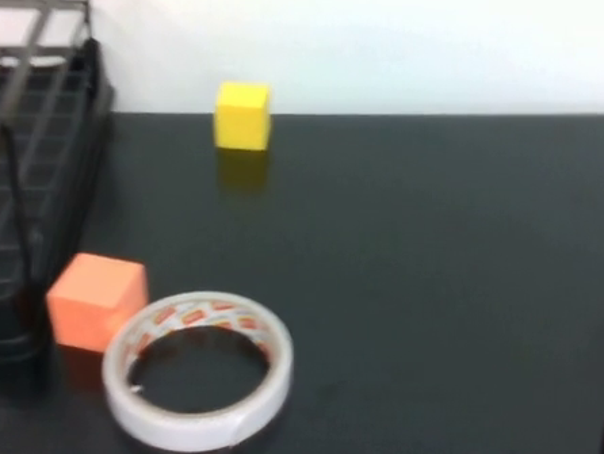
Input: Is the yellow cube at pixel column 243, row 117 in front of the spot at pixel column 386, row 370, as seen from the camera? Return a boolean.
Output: False
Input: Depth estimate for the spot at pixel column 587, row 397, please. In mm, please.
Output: Approx. 441 mm
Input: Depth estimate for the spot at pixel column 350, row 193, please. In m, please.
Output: Approx. 0.575 m
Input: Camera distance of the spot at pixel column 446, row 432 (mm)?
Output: Approx. 419 mm
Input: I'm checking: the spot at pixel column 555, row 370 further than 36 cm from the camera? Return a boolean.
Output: True
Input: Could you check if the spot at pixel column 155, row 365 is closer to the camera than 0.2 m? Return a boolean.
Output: False
